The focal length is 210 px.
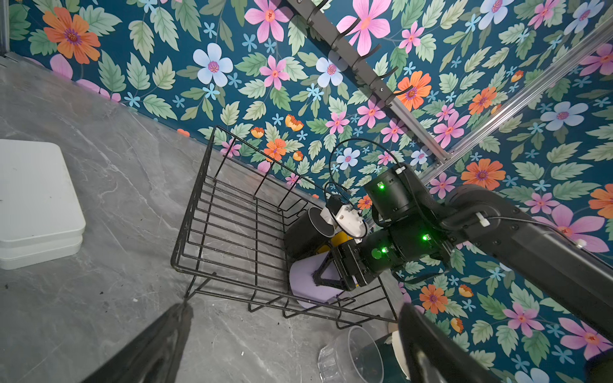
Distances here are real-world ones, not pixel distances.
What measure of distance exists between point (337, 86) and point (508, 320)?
785mm

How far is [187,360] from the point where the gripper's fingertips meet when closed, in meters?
0.285

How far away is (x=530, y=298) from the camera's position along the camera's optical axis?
0.586 meters

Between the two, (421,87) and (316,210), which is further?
(421,87)

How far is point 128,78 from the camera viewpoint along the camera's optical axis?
1.619ft

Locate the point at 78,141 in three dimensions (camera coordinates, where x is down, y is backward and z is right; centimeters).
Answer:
(-8.7, -37.9, -38.2)

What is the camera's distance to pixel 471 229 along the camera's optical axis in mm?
251

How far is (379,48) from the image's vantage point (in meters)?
0.550

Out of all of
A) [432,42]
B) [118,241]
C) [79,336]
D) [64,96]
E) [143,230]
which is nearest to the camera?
[79,336]

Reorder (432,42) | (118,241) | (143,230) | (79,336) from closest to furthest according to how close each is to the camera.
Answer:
(79,336)
(118,241)
(143,230)
(432,42)

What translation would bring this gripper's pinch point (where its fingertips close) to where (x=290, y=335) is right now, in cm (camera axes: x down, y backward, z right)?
(19.6, -30.6, -0.6)

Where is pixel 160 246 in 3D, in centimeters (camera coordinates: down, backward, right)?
(8.1, -35.5, -22.1)

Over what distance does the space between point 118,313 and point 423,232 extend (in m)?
0.408

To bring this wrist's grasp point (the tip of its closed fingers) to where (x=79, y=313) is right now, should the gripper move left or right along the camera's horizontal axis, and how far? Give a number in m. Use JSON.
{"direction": "left", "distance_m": 0.251}

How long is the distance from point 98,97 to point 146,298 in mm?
437

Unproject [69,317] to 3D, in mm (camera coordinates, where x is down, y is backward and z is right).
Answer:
(131, -244, -256)

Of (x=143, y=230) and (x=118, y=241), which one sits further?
(x=143, y=230)

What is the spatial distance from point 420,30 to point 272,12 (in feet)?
1.235

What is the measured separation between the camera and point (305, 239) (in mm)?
468

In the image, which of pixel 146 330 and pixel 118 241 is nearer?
pixel 146 330

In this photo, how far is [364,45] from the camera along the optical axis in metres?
0.543

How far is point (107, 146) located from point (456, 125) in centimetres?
101.3

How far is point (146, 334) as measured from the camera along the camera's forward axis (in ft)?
0.247

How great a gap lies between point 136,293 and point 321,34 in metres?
0.569

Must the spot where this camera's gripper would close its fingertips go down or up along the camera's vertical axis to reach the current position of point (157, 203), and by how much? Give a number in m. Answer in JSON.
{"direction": "up", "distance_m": 0.035}

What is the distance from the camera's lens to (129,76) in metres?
0.493

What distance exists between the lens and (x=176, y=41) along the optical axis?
470mm
